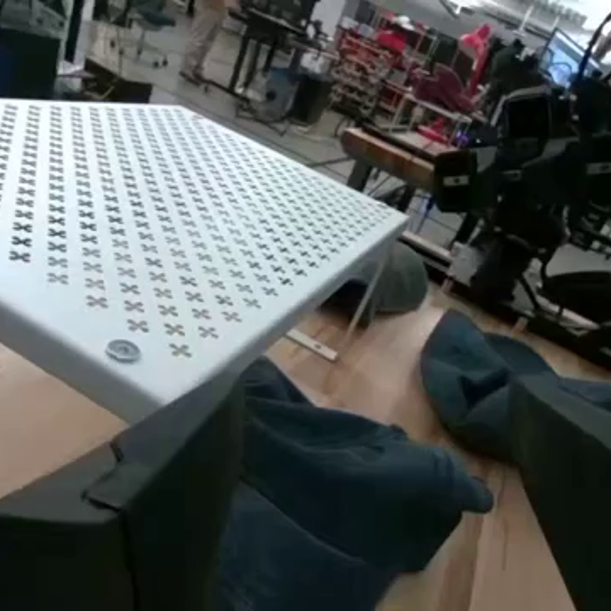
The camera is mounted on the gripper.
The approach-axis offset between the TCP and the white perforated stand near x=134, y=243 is 10 centimeters.
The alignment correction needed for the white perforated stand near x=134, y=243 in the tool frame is 8 centimeters to the left and 1 centimeter up.
